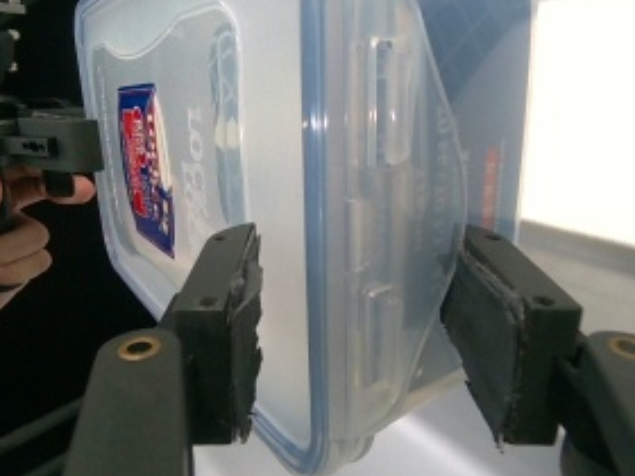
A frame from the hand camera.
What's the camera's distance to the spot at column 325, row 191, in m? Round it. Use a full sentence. From the lens, the spot at column 325, row 191 is about 0.08 m away.
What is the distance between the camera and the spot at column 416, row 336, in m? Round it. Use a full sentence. The distance from the camera to the spot at column 416, row 336 is 0.10 m.
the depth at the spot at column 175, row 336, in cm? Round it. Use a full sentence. The distance between the lens and the spot at column 175, row 336 is 7 cm.
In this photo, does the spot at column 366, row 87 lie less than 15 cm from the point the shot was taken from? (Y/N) Y
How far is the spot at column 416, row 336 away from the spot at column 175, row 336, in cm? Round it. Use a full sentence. The distance of the spot at column 416, row 336 from the spot at column 175, row 336 is about 5 cm.
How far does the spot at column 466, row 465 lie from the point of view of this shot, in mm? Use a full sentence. The depth of the spot at column 466, row 465 is 319 mm.
